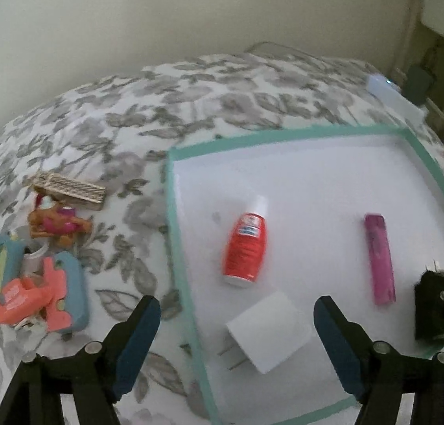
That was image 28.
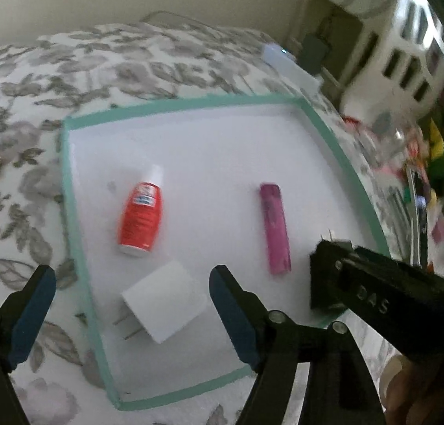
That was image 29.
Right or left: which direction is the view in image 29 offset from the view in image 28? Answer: Right.
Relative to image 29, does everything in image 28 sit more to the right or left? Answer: Right.
